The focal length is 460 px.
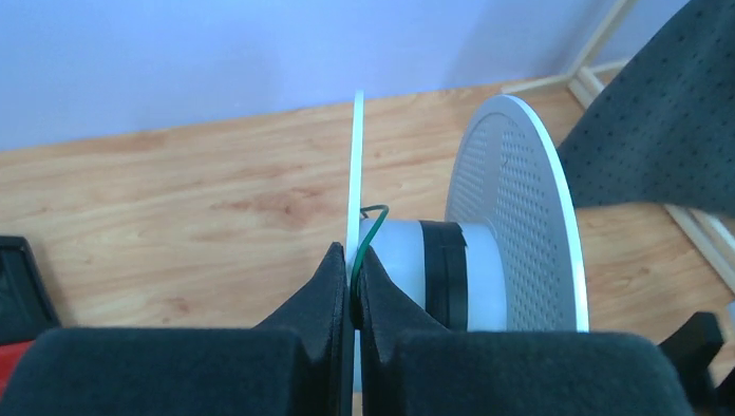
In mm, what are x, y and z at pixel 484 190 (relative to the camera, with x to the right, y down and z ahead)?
(52, -8, 206)

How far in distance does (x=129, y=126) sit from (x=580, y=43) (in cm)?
65.2

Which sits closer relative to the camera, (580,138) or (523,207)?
(523,207)

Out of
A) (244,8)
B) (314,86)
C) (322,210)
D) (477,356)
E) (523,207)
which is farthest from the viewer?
(314,86)

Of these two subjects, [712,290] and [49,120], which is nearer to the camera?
[49,120]

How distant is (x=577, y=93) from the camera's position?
0.708m

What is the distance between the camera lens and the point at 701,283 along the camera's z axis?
0.581m

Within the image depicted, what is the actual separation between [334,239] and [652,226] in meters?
0.427

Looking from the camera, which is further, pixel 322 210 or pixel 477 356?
pixel 322 210

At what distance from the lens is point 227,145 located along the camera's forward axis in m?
0.580

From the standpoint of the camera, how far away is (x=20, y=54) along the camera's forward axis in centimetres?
43.5

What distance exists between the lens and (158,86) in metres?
0.519

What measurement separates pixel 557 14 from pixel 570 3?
0.067 feet

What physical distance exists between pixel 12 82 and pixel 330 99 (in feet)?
1.188

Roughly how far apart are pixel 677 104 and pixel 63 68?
24.46 inches

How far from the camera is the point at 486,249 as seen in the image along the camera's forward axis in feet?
0.617

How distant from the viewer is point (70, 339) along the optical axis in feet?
0.112

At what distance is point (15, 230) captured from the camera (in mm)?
484

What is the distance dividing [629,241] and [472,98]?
0.290m

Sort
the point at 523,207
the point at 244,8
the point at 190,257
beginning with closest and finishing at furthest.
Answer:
the point at 523,207
the point at 244,8
the point at 190,257

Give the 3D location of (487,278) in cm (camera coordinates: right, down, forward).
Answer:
(4.7, 2.7, 18.0)

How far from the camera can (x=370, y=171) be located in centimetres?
59.1

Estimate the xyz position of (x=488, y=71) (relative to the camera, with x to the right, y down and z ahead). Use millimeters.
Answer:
(180, -204, 679)
